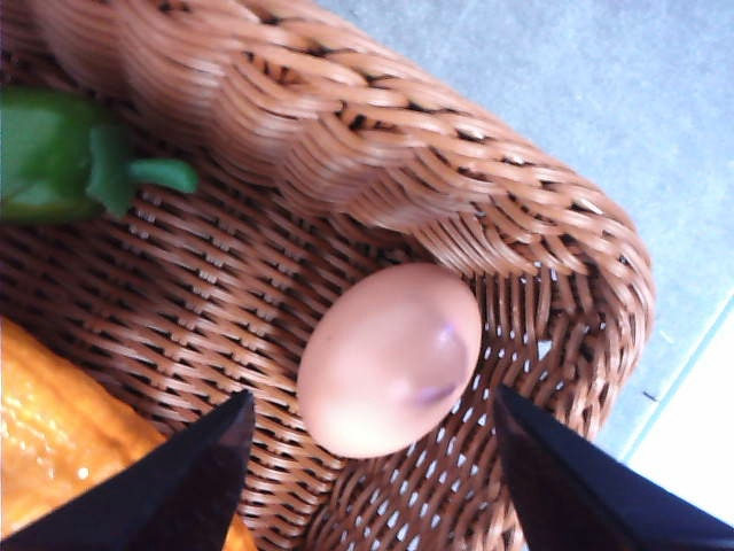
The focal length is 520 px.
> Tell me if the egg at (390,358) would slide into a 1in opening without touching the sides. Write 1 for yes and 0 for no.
0
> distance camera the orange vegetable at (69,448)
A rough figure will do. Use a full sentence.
The estimated depth of the orange vegetable at (69,448) from the camera is 5in.
